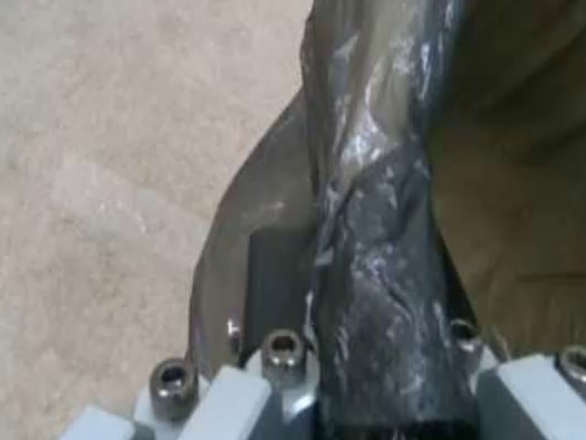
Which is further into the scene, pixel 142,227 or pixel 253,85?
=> pixel 253,85
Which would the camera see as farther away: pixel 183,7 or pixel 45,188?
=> pixel 183,7
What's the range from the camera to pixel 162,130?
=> 0.534 m
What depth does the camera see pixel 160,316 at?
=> 0.446 m
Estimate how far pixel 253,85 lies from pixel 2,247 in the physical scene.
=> 0.295 m
